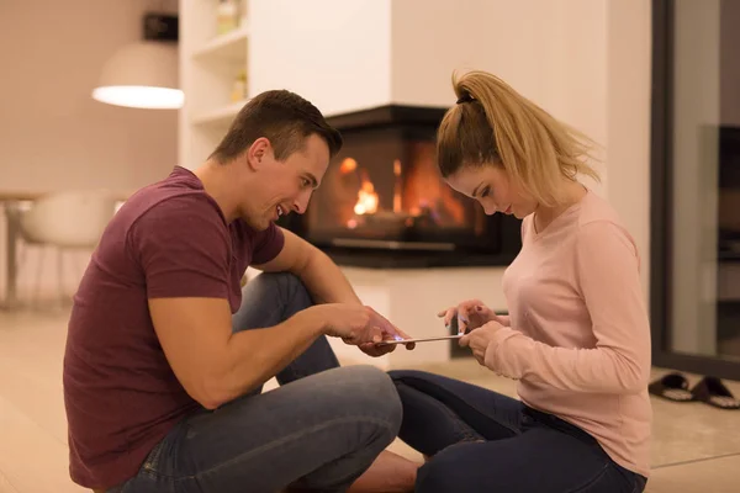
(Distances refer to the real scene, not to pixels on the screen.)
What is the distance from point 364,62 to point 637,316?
2.08 metres

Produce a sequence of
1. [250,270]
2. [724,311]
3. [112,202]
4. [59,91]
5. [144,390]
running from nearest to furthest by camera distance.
1. [144,390]
2. [724,311]
3. [250,270]
4. [112,202]
5. [59,91]

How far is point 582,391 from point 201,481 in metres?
0.59

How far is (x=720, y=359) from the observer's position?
2922 millimetres

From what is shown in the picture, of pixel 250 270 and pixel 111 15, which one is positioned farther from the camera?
pixel 111 15

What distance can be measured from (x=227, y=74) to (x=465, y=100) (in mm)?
3654

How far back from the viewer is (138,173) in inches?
265

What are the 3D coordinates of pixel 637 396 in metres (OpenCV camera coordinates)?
(0.43, 0.24, 1.35)

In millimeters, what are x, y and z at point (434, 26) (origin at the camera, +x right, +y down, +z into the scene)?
(236, -803, 3035)

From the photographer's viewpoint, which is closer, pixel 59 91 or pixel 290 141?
pixel 290 141

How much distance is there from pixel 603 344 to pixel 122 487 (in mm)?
755

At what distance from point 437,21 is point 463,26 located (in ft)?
0.35

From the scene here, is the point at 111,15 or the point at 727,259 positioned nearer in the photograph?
the point at 727,259

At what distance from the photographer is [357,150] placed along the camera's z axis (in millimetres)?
3363

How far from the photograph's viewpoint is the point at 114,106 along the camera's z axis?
6.58m

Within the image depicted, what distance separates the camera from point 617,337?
4.07ft

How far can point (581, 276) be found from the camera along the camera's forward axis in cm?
128

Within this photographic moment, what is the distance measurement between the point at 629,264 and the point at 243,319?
0.80 m

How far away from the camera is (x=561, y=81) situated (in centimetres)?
320

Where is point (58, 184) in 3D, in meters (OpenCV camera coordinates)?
(-2.40, -0.48, 6.43)

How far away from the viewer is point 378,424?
4.25 feet

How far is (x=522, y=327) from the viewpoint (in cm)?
144

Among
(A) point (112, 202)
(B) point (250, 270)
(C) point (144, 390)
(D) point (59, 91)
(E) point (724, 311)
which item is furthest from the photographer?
(D) point (59, 91)
